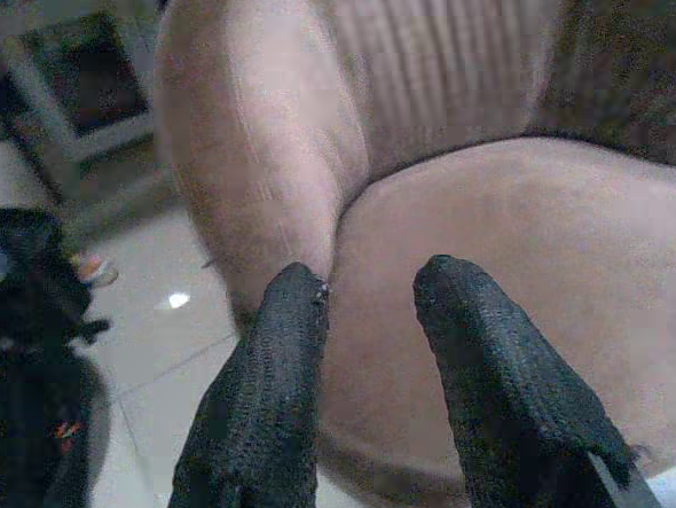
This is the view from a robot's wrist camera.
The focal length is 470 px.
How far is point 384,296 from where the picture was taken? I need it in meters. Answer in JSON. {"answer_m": 0.587}
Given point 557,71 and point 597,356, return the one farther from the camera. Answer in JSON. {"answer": "point 557,71"}
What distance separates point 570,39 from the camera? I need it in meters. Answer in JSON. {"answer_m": 0.709}
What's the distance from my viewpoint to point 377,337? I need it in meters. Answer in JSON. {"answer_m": 0.551}
